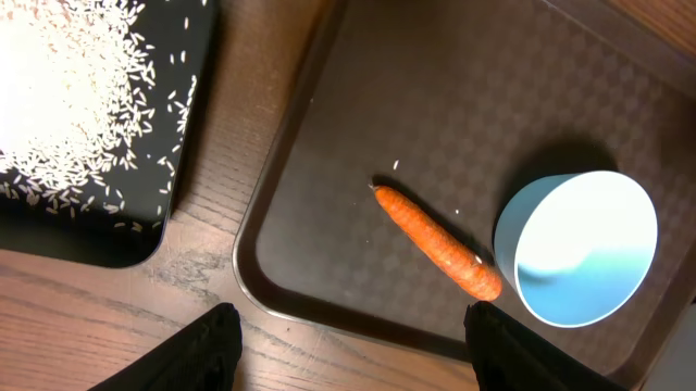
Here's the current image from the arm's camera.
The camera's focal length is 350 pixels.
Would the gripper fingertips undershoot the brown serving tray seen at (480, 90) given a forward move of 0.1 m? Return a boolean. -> true
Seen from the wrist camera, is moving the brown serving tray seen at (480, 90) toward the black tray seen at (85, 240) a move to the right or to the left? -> left
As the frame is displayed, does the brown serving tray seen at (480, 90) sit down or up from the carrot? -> up
